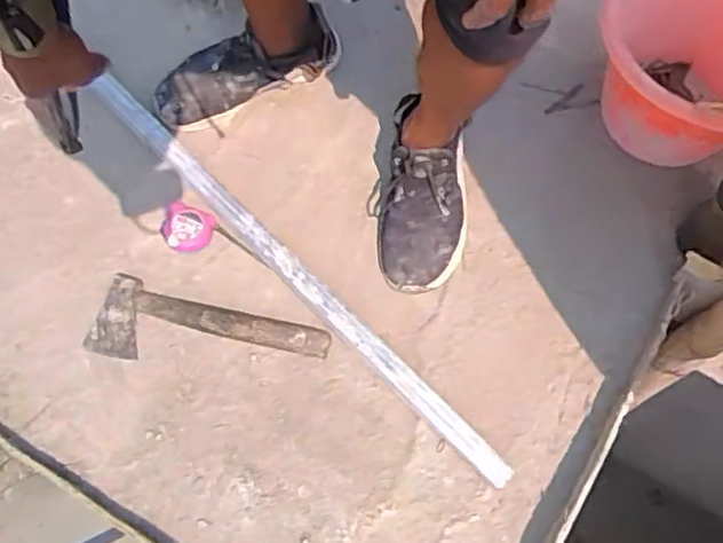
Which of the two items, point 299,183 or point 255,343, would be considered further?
point 299,183

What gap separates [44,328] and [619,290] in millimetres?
798

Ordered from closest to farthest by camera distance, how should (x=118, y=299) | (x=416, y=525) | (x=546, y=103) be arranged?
(x=416, y=525) → (x=118, y=299) → (x=546, y=103)

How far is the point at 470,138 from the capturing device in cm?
110.4

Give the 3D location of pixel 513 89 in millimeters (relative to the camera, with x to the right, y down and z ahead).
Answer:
(229, -274, 1105)

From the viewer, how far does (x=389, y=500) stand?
0.921 metres

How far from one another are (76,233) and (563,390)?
71.3 centimetres

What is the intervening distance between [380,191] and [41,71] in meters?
0.514

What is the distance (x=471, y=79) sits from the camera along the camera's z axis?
794 mm

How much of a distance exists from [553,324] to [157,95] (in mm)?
664

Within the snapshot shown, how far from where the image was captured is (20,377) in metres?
0.975

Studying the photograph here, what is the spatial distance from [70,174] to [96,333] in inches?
9.86

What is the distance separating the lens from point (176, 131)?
1076 millimetres

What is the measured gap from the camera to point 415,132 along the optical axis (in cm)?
93.0

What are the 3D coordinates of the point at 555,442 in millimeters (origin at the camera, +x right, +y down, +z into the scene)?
(251, 221, 946)

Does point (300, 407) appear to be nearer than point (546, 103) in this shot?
Yes

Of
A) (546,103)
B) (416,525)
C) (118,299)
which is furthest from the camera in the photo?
(546,103)

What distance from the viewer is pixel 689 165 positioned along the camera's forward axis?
104.6 centimetres

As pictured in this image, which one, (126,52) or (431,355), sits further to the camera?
(126,52)

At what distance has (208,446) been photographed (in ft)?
3.102

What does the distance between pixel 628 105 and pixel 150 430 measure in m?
0.811

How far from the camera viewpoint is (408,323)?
101.0 cm

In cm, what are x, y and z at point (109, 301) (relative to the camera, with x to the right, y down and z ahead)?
(-34.5, 4.1, 99.9)
